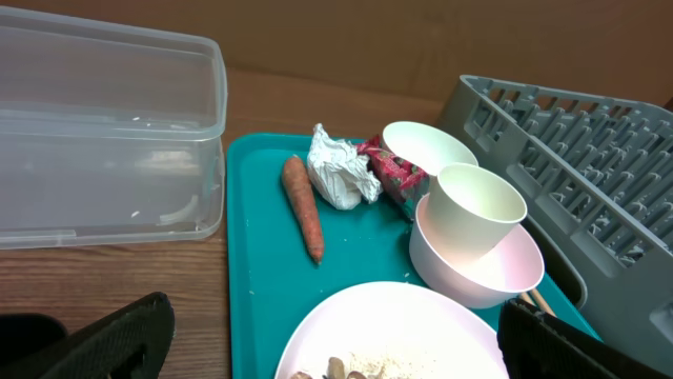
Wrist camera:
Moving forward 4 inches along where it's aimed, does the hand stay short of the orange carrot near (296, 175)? Yes
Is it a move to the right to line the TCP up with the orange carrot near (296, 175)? No
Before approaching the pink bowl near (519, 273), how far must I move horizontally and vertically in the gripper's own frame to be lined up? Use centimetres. Move 16.1 centimetres right and 12.4 centimetres down.
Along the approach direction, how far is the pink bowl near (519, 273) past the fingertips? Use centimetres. 16.6 centimetres along the approach axis.
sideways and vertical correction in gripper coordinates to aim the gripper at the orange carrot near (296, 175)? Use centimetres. Go 4.1 centimetres left and 6.5 centimetres down.
